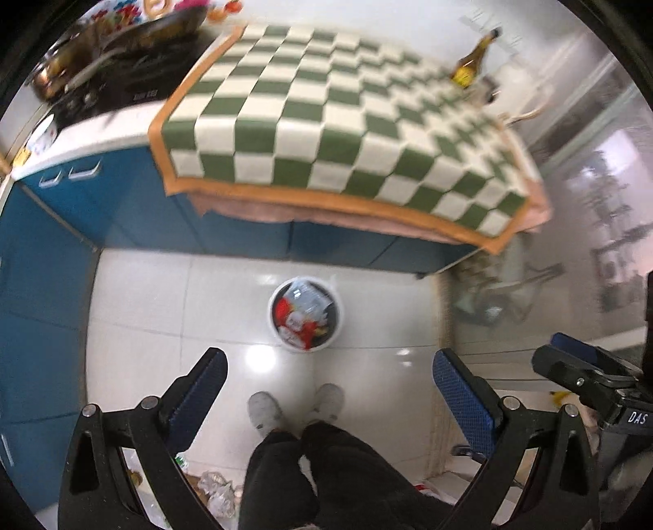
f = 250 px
How far from the camera would you say the surface at [337, 285] is?

About 1137 millimeters

How much farther off is the surface at [443, 327] than the surface at [342, 233]?

About 393 millimeters

Report the depth value at the surface at [485, 407].

About 68 millimeters

